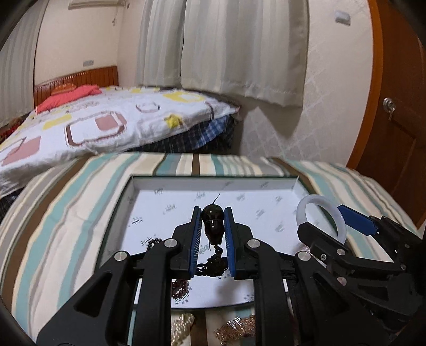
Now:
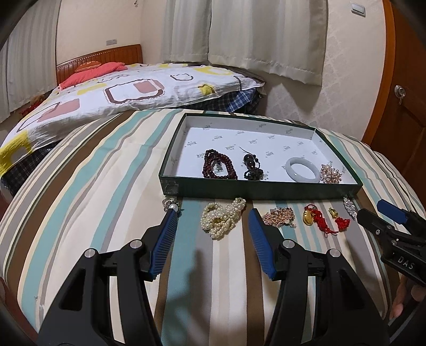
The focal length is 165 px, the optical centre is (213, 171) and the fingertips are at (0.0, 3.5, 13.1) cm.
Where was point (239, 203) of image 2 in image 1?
[184, 323]
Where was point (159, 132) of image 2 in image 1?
[106, 198]
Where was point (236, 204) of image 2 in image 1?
[179, 325]
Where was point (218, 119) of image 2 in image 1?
[171, 180]
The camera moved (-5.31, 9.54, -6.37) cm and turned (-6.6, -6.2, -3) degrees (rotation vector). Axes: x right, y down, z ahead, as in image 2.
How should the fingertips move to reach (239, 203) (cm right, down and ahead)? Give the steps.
Same point in image 1: (184, 323)
Lens distortion: too large to triangulate
Depth by eye ~ 18.9 cm
Right of the camera = (x - centre x) * depth / focal length = (239 - 213) * 18.9 / 165 = 3.0 cm
Down from the camera = (y - centre y) * depth / focal length = (203 - 171) * 18.9 / 165 = 3.7 cm
From the fingertips = (right, down, depth) - fingertips = (3.0, 3.7, 18.9) - (0.0, 3.5, 13.1) = (3.0, 0.2, 5.8) cm
Between the fingers? no
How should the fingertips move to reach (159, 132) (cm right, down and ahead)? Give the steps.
Same point in image 1: (106, 198)
Lens distortion: too large to triangulate
Depth by eye ~ 33.7 cm
Right of the camera ~ -11.7 cm
Down from the camera ~ -8.6 cm
From the fingertips = (right, down, depth) - fingertips = (-11.7, -8.6, 33.7) - (0.0, 3.5, 13.1) = (-11.7, -12.1, 20.6) cm
Between the fingers? no
